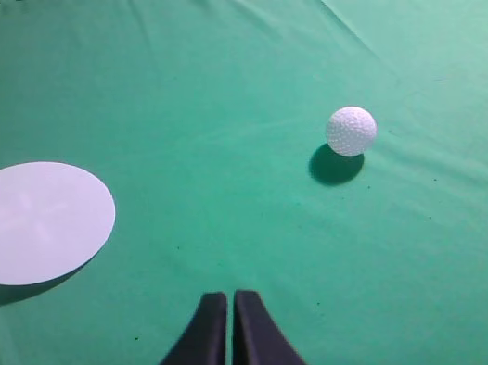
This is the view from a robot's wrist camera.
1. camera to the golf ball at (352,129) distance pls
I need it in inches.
14.2 in.
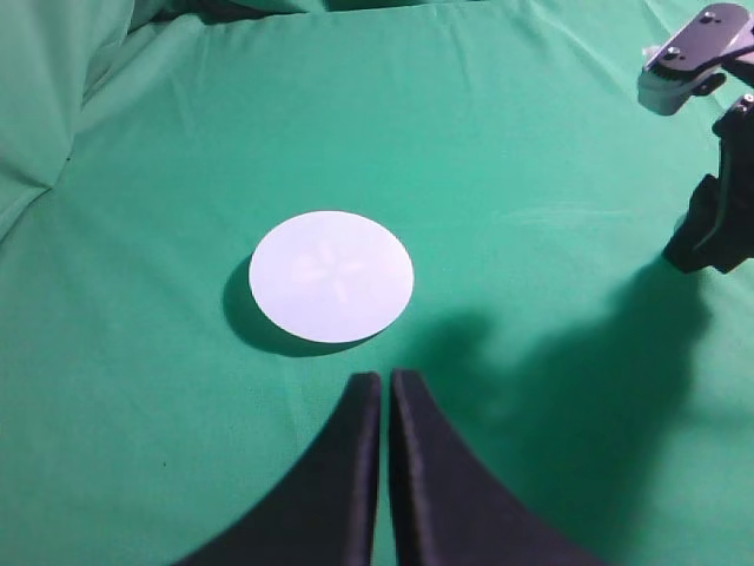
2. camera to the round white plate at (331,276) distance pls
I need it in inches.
16.5 in.
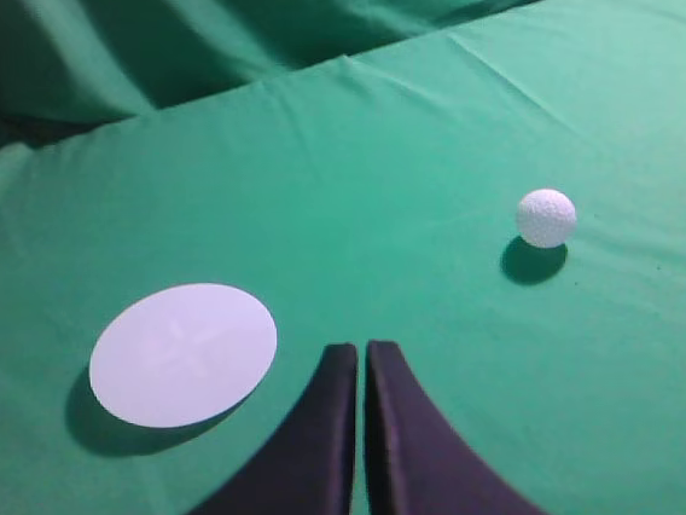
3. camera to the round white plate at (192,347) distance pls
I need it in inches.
15.4 in.
